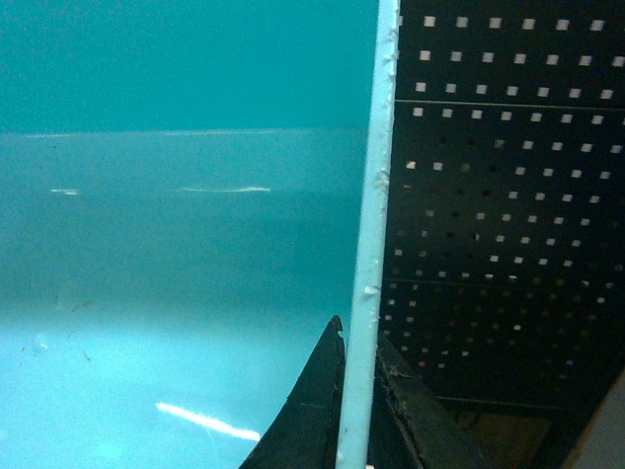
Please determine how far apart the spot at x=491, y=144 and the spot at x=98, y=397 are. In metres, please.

Close to 0.517 metres.

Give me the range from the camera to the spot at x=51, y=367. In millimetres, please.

It's 166 millimetres away.

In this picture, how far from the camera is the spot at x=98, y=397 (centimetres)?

Somewhere near 15.9 centimetres.

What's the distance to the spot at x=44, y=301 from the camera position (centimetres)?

Maybe 17.8 centimetres.

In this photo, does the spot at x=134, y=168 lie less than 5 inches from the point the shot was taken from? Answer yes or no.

no

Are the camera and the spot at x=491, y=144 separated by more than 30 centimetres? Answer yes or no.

yes

